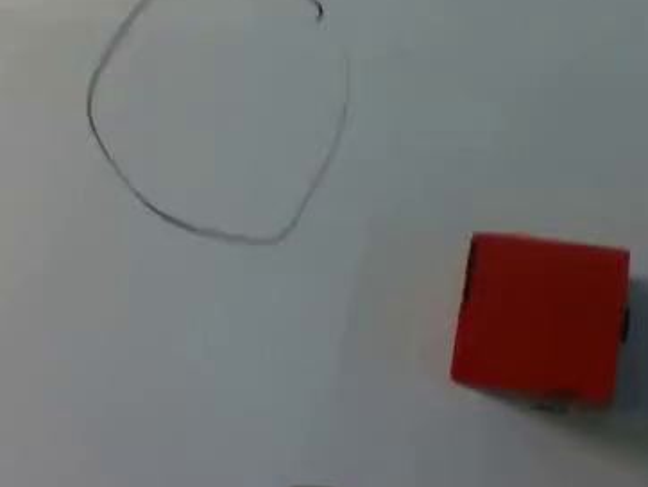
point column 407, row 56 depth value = 0.406 metres.
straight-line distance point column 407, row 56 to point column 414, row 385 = 0.122 metres.
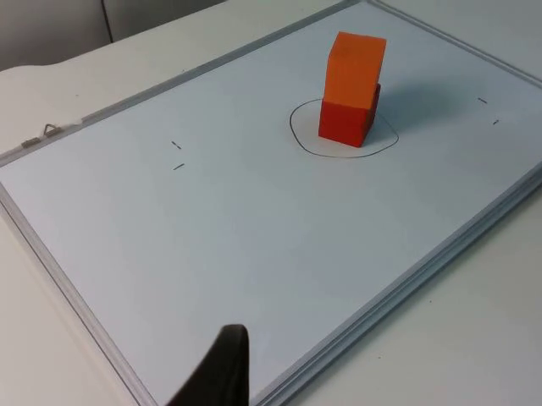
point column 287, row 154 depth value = 0.560 metres.
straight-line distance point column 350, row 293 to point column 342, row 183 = 0.131 metres.
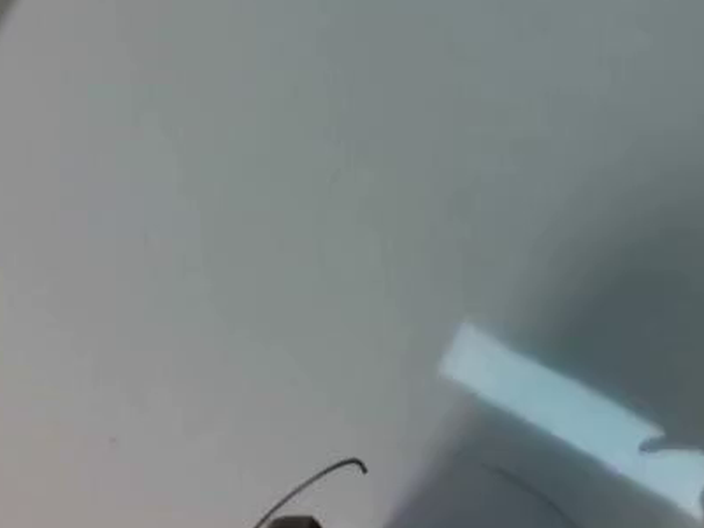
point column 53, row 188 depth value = 0.328 metres.
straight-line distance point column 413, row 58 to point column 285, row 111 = 0.044 metres.
